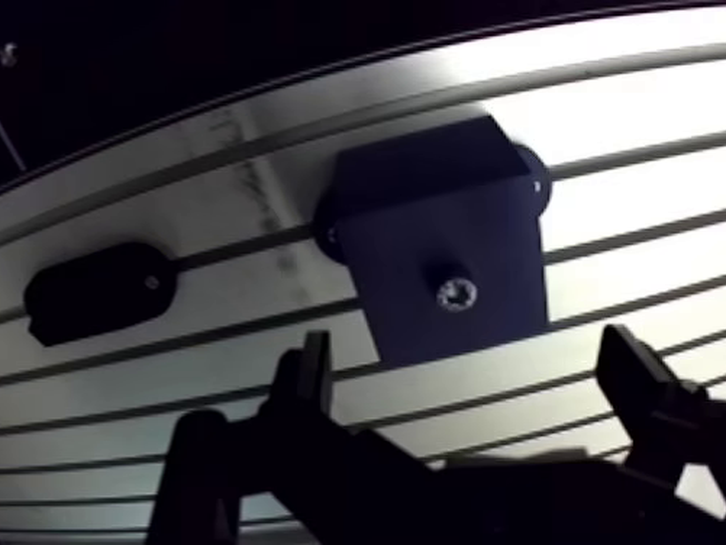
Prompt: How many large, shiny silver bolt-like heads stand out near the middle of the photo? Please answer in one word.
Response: One

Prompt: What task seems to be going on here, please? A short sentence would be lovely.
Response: The gripper seems to be positioned near the dark block, perhaps to work with the bolt-like part on it.

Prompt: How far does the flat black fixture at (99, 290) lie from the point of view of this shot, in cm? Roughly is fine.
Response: 28

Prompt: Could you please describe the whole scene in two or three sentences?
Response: A pale metallic surface with long parallel grooves fills most of the view, with a very dark area beyond its far edge. A dark angled block with a shiny bolt-like part on its face sits near the middle, and a flat black fixture with rounded ends lies to its left. Black gripper parts reach in from the bottom of the photo.

